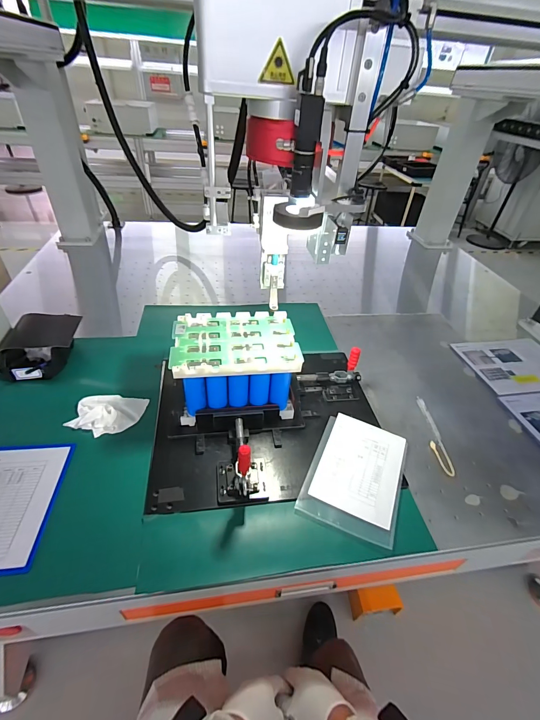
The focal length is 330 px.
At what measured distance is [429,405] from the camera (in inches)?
30.32

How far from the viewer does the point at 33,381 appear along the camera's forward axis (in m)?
0.750

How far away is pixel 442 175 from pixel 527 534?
1390 mm

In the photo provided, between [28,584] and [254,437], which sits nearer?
[28,584]

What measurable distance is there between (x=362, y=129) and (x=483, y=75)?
115.3 cm

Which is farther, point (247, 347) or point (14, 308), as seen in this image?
point (14, 308)

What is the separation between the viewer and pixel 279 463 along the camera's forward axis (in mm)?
644

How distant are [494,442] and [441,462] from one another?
0.155 meters

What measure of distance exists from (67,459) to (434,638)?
4.363ft

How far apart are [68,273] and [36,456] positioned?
1009 millimetres

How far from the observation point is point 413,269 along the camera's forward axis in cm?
168.0

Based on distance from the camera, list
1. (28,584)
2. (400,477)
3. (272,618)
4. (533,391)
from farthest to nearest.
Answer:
(272,618) > (533,391) > (400,477) > (28,584)

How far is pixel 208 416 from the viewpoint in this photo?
65.4cm

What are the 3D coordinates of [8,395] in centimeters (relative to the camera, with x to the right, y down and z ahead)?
(-55.3, 7.5, 70.8)

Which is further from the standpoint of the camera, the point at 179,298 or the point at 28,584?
the point at 179,298

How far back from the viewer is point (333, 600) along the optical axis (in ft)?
3.611

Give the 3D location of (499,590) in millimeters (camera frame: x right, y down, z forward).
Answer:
(824, 828, 1200)

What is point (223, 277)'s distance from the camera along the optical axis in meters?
1.228

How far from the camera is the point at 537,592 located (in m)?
1.168

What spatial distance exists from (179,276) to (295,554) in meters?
0.936

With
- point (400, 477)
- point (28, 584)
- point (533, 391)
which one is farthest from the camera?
point (533, 391)

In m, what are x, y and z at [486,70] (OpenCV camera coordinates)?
(0.753, -1.008, 1.165)

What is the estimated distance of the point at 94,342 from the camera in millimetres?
891
